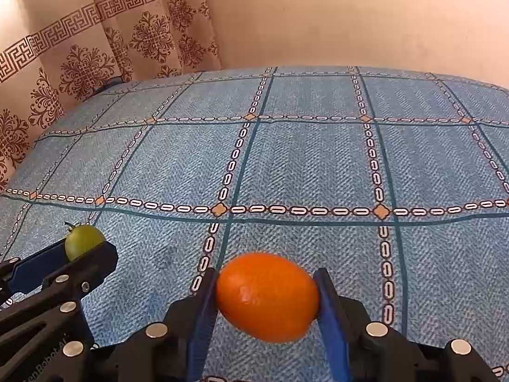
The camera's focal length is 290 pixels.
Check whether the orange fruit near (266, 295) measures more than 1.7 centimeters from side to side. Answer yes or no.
yes
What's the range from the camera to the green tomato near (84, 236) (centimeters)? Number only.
14.6
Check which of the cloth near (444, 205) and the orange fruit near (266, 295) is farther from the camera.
cloth
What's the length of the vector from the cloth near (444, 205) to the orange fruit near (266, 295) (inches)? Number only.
7.0
